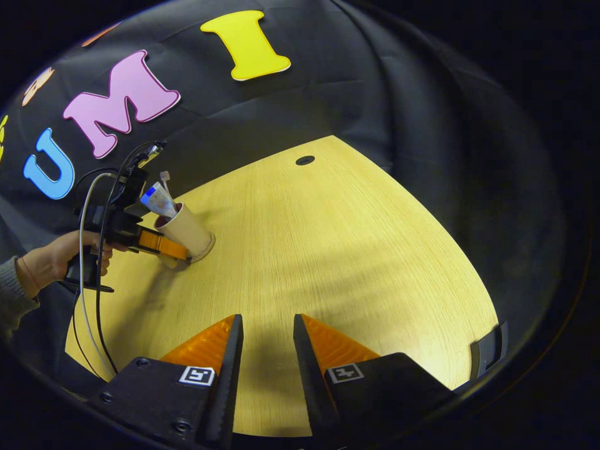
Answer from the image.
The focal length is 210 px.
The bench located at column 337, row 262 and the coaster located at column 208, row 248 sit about 25 cm from each other.
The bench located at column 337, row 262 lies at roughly 26 cm from the camera.
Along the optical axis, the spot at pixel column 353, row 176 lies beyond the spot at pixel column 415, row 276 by 19 cm.
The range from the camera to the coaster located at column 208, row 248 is 36 cm.
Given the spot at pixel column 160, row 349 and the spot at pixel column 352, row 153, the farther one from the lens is the spot at pixel column 352, row 153.
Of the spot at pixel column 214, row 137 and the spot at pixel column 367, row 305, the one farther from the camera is the spot at pixel column 214, row 137.
